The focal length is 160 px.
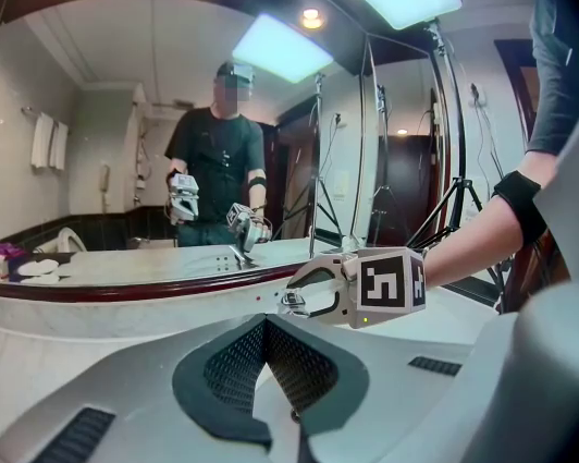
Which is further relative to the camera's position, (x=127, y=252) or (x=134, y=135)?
(x=134, y=135)

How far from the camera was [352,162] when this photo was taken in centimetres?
97.1

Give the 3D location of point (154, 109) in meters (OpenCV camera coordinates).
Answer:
(-1.451, -1.385, 1.188)

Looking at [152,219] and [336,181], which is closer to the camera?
[336,181]

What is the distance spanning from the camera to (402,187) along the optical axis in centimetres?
78.7

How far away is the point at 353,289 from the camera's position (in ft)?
0.663

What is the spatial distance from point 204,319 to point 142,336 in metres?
0.142

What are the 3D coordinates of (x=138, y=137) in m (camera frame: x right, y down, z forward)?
(-1.666, -1.087, 1.236)

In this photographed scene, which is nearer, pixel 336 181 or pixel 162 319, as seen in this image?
pixel 162 319

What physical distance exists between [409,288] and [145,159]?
2348 mm

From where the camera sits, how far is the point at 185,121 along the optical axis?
0.651m

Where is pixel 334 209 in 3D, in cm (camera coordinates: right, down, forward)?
(29.7, -14.2, 106.8)

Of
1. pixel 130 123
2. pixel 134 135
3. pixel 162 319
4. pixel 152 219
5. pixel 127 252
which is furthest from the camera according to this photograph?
pixel 152 219

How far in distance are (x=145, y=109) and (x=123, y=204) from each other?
1.052 meters

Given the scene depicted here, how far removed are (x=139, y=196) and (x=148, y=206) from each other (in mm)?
170

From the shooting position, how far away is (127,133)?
914 mm

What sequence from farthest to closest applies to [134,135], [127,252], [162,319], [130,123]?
[134,135] > [130,123] > [127,252] > [162,319]

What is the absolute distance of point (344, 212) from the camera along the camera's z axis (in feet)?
3.346

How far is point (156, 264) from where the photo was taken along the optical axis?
21.64 inches

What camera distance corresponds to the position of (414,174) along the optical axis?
742 mm

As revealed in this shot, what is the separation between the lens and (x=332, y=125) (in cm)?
102.7

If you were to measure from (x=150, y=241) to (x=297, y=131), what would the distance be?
2.270 metres

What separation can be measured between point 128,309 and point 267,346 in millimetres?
311
